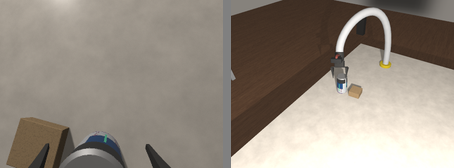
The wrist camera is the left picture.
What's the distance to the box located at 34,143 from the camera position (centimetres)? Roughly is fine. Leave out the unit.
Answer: 21
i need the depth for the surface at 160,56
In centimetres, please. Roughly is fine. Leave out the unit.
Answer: 27
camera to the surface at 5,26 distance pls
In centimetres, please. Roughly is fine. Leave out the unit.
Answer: 28
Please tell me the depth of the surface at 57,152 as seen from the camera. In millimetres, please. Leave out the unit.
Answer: 213
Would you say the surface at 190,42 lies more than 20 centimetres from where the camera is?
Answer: Yes
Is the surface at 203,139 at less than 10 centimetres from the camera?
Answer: No
